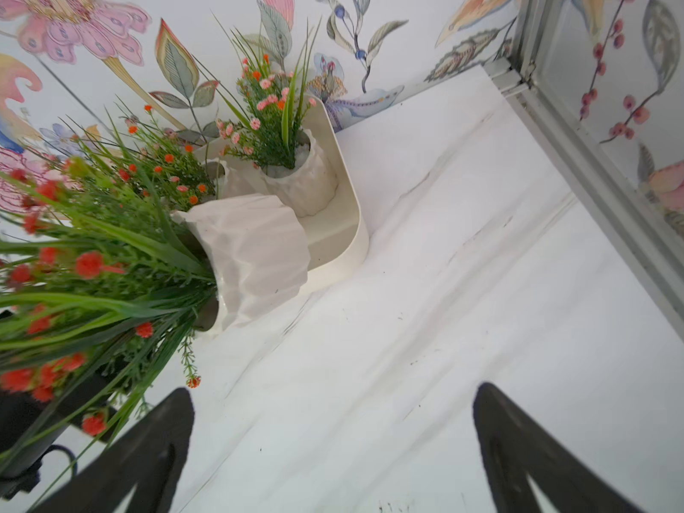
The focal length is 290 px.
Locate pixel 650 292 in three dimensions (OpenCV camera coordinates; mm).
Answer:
(280, 30, 276)

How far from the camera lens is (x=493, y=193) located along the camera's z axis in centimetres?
34.7

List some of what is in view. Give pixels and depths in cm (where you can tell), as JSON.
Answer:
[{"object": "potted gypsophila", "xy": [256, 253], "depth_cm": 19.0}, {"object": "storage box", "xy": [354, 223]}]

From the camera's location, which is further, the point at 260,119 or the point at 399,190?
the point at 399,190

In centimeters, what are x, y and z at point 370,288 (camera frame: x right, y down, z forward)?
(3.4, 3.6, 35.3)

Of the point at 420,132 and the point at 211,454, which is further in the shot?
the point at 420,132

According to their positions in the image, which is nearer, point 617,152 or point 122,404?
point 122,404

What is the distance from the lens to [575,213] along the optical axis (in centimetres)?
31.4

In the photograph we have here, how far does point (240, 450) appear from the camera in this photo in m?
0.34

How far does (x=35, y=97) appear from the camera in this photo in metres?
0.32

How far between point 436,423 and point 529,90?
0.42 metres

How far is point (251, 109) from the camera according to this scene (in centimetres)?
30.3

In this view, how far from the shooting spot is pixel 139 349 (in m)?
0.17

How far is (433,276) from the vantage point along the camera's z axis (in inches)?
13.21

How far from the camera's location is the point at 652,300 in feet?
0.89

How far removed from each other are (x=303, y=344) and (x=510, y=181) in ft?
1.01

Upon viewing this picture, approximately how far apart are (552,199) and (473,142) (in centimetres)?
11.3

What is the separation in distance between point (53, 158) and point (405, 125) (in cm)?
51.4
